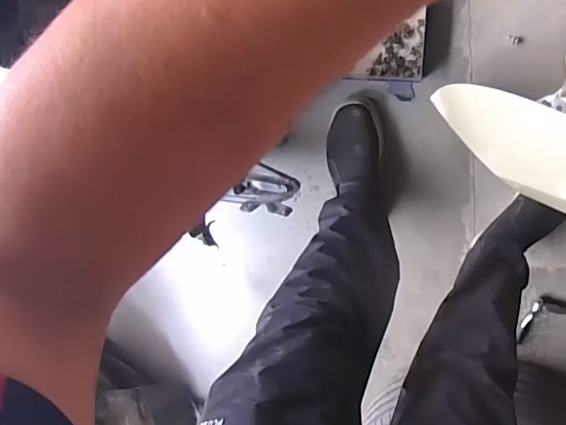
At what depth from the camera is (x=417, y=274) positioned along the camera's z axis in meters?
1.099

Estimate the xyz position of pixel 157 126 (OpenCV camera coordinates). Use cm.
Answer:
(-3.5, -2.3, 13.5)

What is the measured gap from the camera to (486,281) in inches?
32.04

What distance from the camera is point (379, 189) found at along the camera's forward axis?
99.9 centimetres

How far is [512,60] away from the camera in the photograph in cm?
84.4

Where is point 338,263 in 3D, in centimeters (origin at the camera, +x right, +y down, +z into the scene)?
(9.0, 8.2, 81.4)

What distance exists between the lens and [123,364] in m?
1.508

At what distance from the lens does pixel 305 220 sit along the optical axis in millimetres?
1150

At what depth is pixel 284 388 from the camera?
1.885 feet

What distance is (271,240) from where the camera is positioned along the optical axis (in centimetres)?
126.8

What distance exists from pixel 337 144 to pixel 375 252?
24.6 centimetres

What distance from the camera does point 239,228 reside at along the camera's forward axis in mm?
1325

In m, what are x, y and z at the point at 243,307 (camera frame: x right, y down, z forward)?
(-0.113, 0.248, 1.358)
